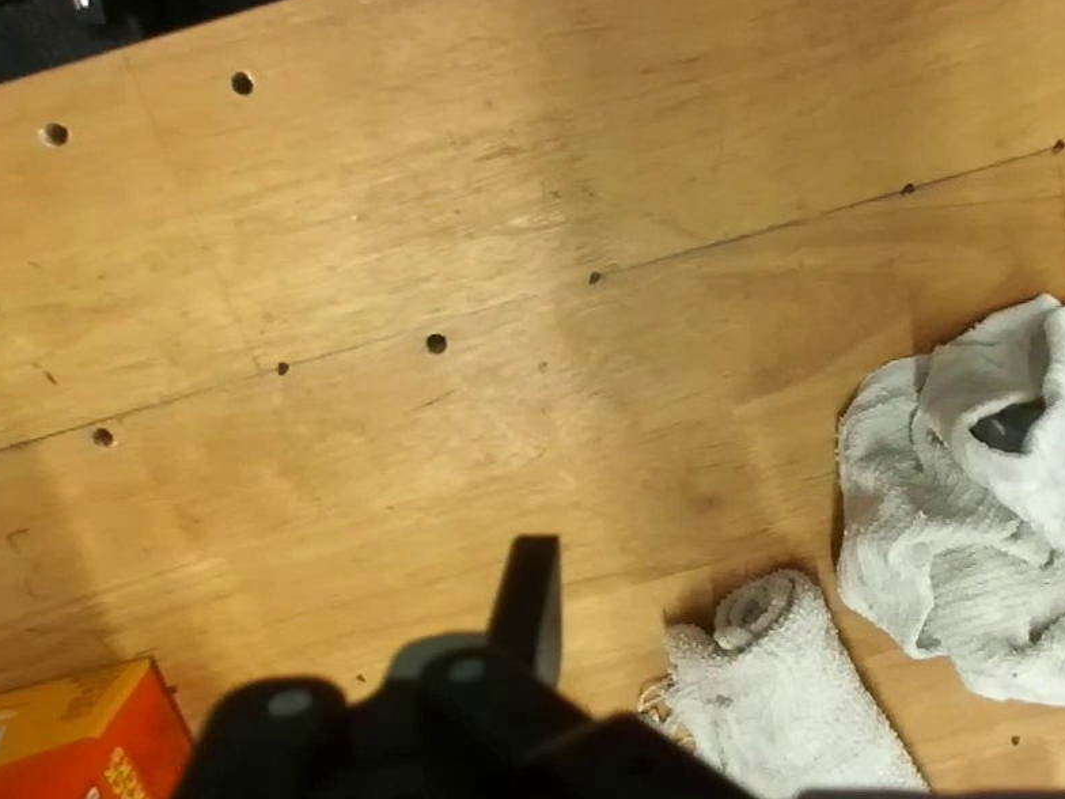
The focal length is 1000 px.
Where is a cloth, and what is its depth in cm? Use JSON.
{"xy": [1022, 438], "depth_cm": 40.6}
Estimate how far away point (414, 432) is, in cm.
46.2
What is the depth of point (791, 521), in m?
0.487
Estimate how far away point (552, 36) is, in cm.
40.7
